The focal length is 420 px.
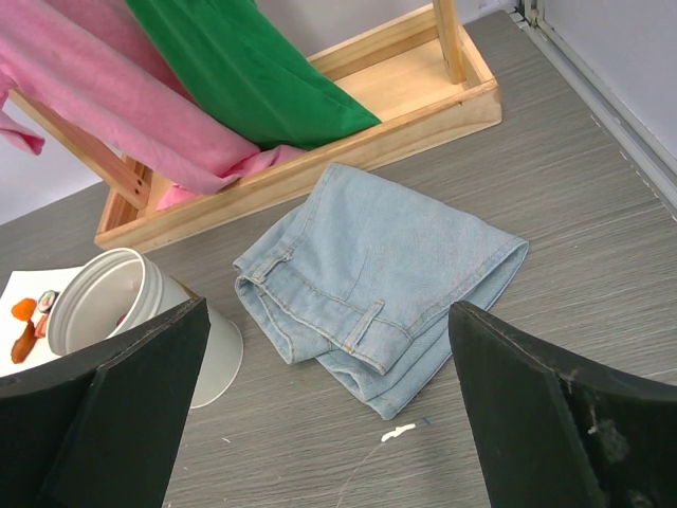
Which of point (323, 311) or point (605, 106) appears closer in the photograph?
point (323, 311)

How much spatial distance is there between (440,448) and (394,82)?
1.608 feet

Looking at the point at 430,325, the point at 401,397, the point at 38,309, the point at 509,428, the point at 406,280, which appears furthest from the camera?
the point at 38,309

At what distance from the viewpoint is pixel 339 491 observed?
34.2 cm

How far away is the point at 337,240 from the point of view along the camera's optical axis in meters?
0.458

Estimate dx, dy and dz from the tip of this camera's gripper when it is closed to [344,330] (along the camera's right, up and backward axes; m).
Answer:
(0.013, -0.050, -0.243)

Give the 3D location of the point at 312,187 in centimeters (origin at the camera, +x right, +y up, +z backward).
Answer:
(-2.6, 9.2, -53.9)

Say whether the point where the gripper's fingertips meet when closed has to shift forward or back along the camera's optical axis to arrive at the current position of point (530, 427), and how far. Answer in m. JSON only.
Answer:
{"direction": "back", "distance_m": 0.061}

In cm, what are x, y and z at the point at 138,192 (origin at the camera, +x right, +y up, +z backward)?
(-31.5, 10.8, -66.9)

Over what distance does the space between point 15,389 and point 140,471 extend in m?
0.043

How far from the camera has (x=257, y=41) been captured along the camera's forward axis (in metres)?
0.391

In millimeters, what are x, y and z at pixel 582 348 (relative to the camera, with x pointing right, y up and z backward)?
(201, -72, -331)

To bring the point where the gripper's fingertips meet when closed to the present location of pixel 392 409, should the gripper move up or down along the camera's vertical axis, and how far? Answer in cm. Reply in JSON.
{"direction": "down", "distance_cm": 10.3}

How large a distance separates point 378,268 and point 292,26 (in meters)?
0.432

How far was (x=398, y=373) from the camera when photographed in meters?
0.353

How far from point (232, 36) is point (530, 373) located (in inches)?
15.98

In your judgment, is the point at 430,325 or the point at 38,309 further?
the point at 38,309

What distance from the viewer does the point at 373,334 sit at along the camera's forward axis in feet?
1.229

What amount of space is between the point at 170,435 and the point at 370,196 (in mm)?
381

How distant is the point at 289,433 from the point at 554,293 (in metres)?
0.270

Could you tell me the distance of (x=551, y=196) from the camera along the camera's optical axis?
41.4 centimetres

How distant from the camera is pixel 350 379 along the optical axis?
366 mm

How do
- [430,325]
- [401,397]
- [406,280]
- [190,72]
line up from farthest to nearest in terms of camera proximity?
[190,72] → [406,280] → [430,325] → [401,397]

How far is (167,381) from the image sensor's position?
0.375 ft

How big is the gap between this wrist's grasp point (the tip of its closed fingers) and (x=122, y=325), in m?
0.237

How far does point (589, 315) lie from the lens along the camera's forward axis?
1.122 feet
